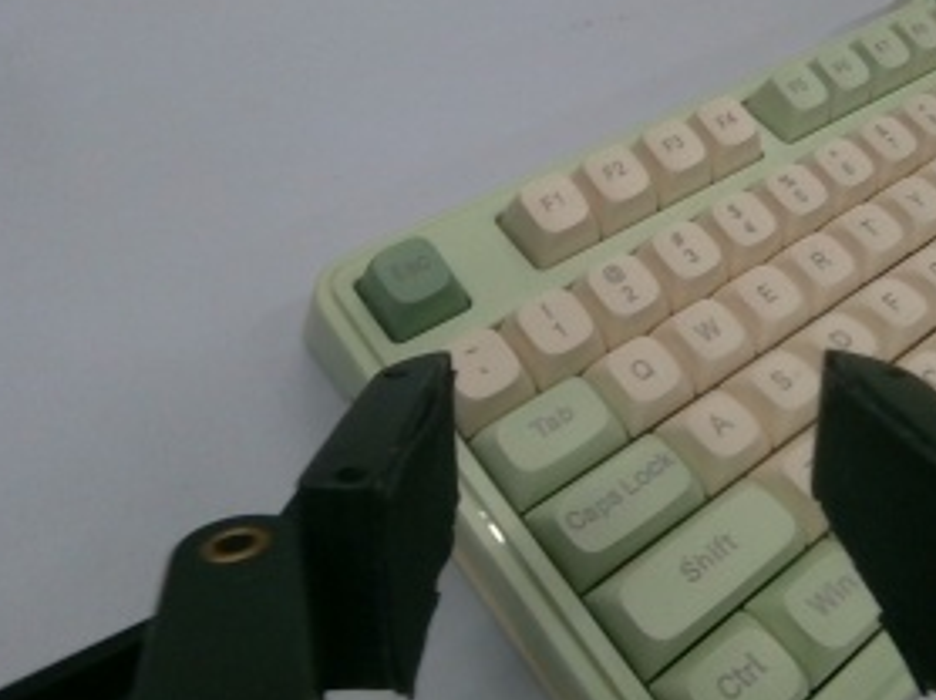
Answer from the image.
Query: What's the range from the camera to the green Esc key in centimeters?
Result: 15.4
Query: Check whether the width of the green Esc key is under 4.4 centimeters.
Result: Yes
